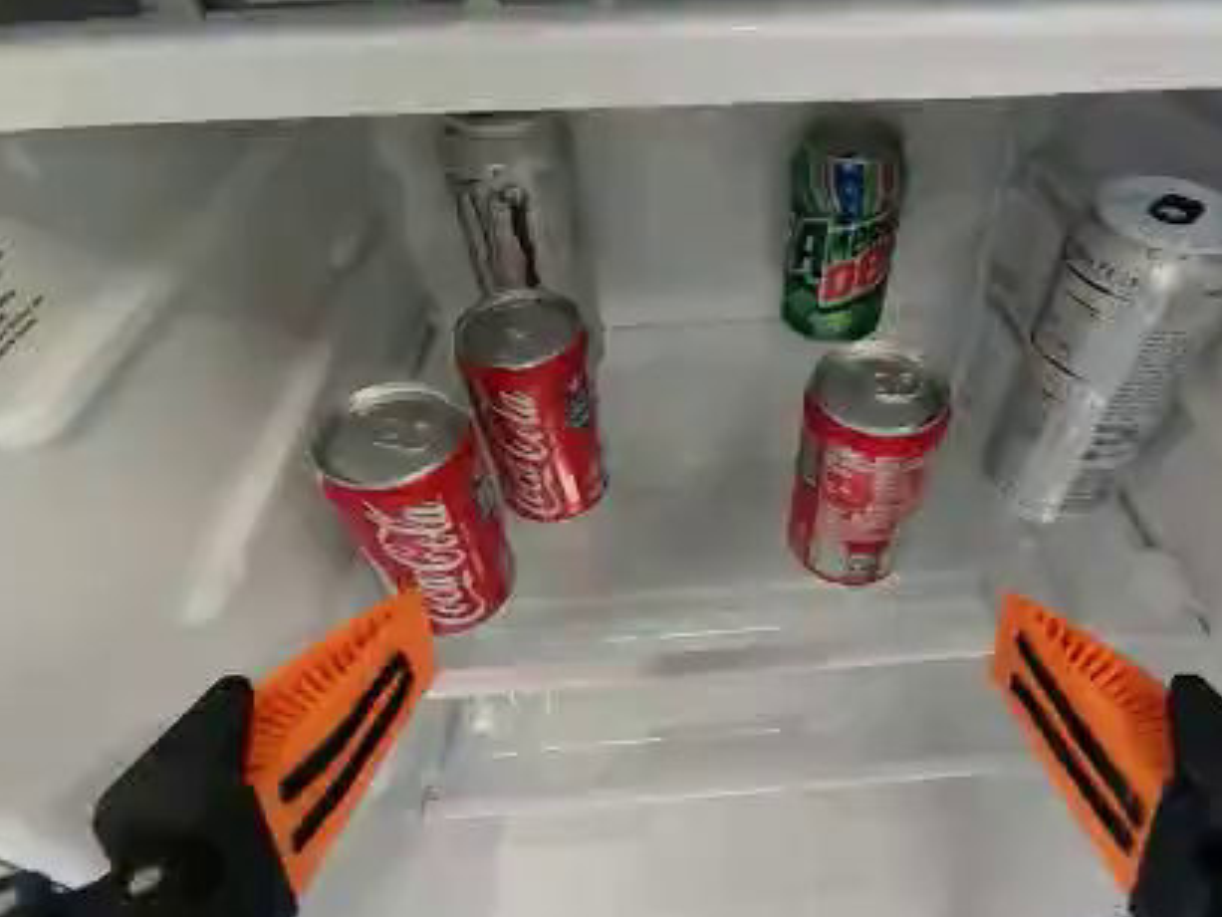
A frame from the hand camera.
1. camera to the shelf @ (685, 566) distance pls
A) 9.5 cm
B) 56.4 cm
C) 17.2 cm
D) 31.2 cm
B)
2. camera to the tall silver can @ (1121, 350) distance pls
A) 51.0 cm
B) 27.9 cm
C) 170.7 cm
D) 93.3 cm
B)
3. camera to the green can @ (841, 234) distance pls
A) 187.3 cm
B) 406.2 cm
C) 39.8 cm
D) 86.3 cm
C)
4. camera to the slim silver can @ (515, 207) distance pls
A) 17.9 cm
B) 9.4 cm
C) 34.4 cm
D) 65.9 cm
C)
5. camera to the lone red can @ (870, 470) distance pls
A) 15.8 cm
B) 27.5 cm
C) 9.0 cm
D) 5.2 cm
B)
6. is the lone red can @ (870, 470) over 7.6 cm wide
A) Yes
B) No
B)
